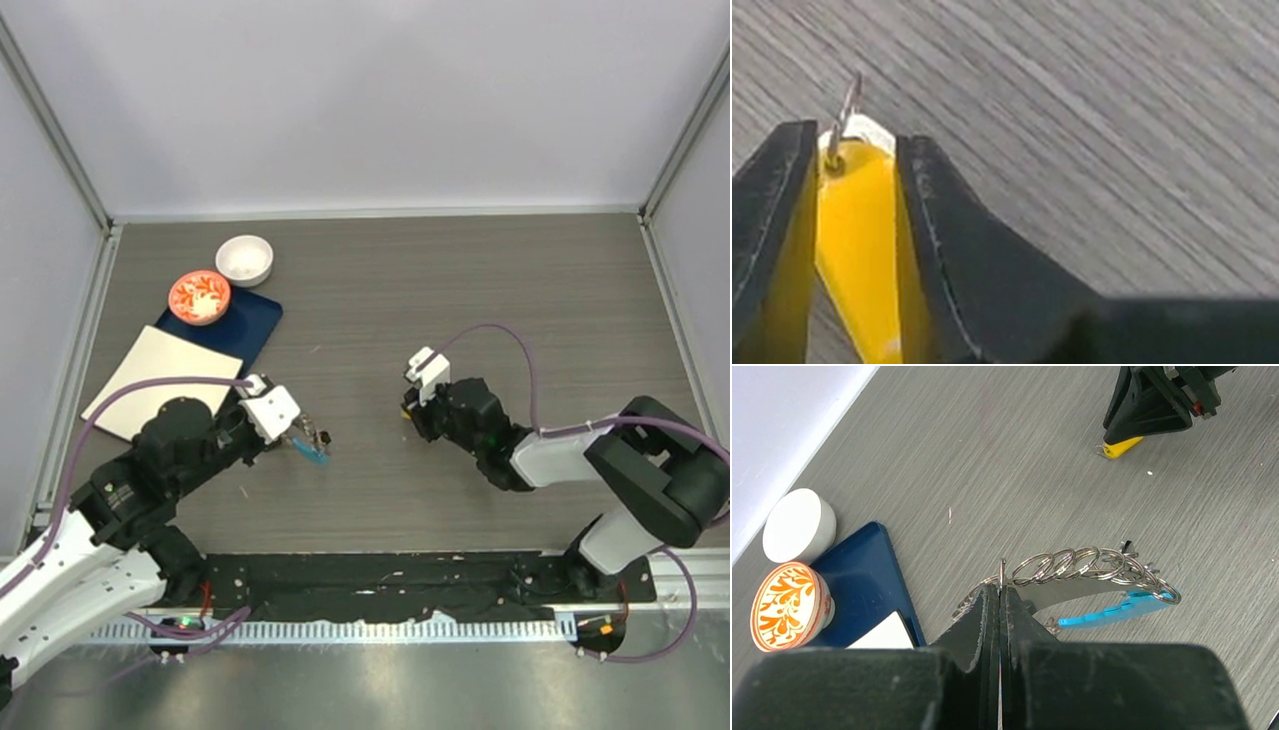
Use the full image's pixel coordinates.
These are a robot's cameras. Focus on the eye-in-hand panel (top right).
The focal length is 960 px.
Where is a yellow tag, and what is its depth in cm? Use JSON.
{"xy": [859, 253], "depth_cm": 16.8}
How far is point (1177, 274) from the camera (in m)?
0.176
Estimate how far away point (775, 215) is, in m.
0.107
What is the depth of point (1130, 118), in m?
0.183
